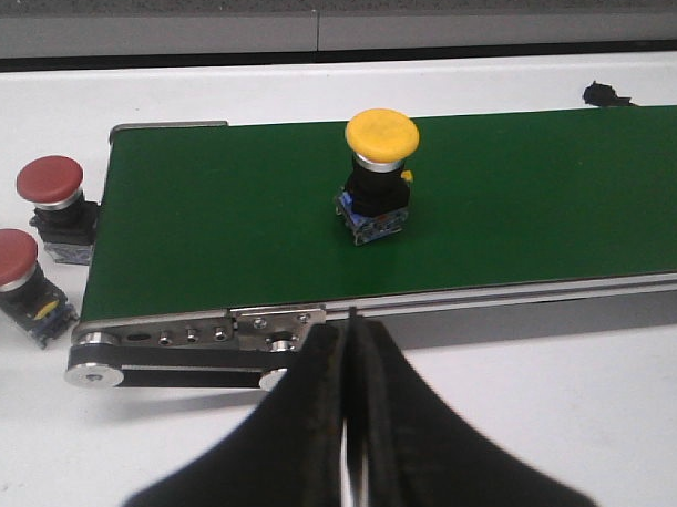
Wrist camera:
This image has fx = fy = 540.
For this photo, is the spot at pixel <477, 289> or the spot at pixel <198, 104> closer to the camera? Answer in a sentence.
Of the spot at pixel <477, 289> and the spot at pixel <198, 104>, the camera is closer to the spot at pixel <477, 289>.
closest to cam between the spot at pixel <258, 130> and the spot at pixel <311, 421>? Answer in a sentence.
Between the spot at pixel <311, 421> and the spot at pixel <258, 130>, the nearer to the camera turns out to be the spot at pixel <311, 421>.
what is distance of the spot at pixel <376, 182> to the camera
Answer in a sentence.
The estimated depth of the spot at pixel <376, 182> from the camera is 286 millimetres.
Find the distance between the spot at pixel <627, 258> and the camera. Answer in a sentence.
The spot at pixel <627, 258> sits 330 millimetres from the camera.
